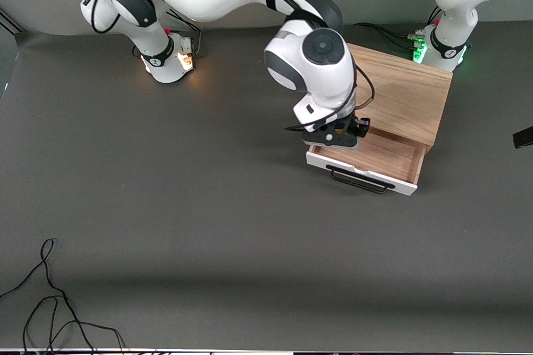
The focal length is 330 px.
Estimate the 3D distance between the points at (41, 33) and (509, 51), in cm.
188.4
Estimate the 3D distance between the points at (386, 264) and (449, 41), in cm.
75.8
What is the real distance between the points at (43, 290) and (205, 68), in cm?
92.6
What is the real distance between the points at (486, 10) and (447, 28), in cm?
37.2
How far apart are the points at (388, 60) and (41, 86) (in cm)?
131.7
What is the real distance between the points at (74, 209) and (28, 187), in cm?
20.5
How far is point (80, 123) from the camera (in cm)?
122.4
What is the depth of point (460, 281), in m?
0.972
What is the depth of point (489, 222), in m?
1.028
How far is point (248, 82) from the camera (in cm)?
125.0
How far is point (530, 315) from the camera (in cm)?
93.0
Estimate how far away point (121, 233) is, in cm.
106.4
